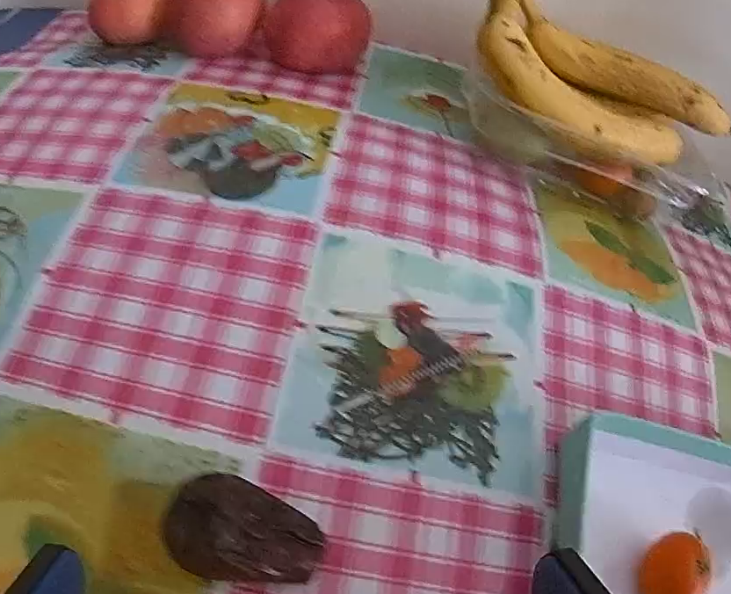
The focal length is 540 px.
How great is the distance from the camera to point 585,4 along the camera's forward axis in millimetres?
387

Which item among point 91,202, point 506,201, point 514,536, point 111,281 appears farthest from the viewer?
point 506,201

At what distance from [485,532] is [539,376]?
3.36 inches

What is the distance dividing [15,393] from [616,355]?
29.5 centimetres

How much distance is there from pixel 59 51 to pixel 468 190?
1.105 feet

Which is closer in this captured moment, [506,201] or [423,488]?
[423,488]

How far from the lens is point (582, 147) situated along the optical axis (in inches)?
12.40

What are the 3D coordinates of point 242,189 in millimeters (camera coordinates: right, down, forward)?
(-65, -59, 284)

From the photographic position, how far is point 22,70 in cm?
33.1

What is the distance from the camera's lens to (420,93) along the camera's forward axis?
1.312 feet

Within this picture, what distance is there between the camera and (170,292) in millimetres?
237

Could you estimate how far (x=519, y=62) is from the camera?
300 millimetres

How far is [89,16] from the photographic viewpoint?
35.4 cm

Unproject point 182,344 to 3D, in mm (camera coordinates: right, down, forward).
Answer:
(-79, 19, 223)

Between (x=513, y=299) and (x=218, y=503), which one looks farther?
(x=513, y=299)

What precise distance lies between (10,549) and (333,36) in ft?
1.184

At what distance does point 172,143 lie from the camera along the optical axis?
0.297 metres
